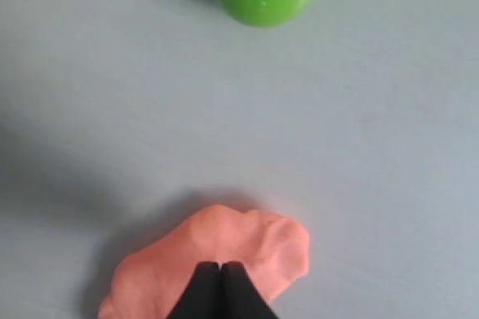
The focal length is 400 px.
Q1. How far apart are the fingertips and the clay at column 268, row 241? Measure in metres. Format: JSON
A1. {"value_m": 0.027}

